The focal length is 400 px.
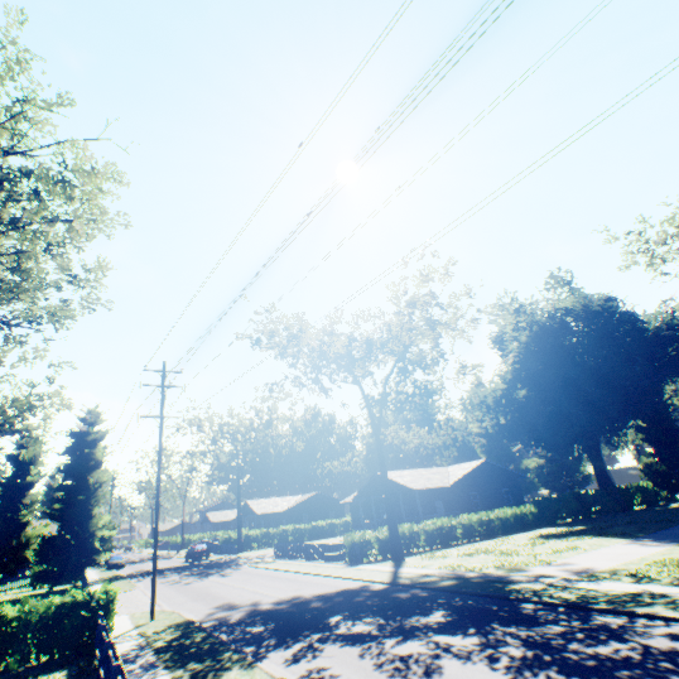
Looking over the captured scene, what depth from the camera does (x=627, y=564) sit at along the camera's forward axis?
18.1 meters

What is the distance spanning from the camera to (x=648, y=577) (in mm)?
15598

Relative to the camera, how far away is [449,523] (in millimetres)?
33798

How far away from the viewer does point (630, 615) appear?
11.7 meters

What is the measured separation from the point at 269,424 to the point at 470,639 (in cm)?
4710

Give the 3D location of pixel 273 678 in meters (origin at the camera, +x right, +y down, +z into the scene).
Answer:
(-1.58, 7.90, 9.68)

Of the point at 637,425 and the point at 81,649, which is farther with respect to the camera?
the point at 637,425

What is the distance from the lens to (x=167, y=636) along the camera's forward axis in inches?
571

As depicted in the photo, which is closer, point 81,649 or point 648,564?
point 81,649

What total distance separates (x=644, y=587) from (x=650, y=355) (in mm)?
38828

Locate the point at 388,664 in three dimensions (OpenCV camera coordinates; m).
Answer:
(1.12, 7.77, 10.07)

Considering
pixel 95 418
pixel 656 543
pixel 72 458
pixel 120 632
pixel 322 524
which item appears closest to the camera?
pixel 120 632

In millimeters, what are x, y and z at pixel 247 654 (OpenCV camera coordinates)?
(-2618, 8852, 11596)

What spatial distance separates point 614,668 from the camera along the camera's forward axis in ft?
28.3

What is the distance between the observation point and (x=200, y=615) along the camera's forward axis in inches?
710

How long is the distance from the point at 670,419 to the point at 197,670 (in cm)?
5189

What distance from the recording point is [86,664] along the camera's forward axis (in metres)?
12.5

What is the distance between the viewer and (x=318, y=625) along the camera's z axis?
14.2 meters

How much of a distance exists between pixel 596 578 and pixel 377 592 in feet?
28.2

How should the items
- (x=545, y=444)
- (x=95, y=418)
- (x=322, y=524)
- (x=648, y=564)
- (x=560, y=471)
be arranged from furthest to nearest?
(x=560, y=471)
(x=322, y=524)
(x=545, y=444)
(x=95, y=418)
(x=648, y=564)

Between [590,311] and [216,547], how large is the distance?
2152 inches

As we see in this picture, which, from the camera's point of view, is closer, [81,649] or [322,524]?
[81,649]

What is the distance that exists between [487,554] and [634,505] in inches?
1213
